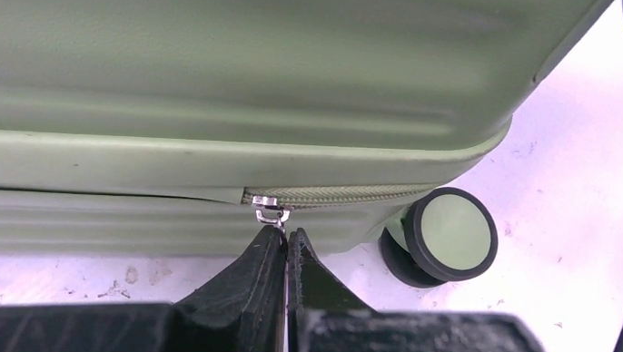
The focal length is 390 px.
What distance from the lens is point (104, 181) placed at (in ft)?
0.384

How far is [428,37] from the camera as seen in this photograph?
86 mm

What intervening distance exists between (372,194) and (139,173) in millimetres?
74

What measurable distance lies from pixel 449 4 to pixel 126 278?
21.7 centimetres

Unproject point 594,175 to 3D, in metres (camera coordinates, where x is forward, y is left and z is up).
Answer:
(0.346, -0.246, 0.000)

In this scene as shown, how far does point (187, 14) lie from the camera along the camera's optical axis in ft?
0.248

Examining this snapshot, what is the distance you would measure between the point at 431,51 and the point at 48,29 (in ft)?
0.262

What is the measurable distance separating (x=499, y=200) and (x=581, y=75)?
0.690 ft

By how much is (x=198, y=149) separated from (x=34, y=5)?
4.7 centimetres

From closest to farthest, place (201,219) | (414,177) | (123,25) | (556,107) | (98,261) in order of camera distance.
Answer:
(123,25) → (414,177) → (201,219) → (98,261) → (556,107)

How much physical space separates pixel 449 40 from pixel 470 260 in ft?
0.547

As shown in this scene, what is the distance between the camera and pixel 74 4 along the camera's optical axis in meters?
0.073

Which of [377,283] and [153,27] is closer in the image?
[153,27]

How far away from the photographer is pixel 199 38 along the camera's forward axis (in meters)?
0.080

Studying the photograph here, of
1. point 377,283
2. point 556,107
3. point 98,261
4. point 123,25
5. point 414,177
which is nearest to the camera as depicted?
point 123,25

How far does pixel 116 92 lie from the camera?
0.297ft

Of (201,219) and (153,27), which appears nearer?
(153,27)

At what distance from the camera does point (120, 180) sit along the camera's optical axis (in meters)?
0.117

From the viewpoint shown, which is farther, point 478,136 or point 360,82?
point 478,136

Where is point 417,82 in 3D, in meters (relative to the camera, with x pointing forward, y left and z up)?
(0.096, -0.025, 0.023)

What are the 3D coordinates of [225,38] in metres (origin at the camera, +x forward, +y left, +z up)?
(0.081, 0.018, 0.028)

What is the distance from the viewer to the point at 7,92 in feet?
0.292

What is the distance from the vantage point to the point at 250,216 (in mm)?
168
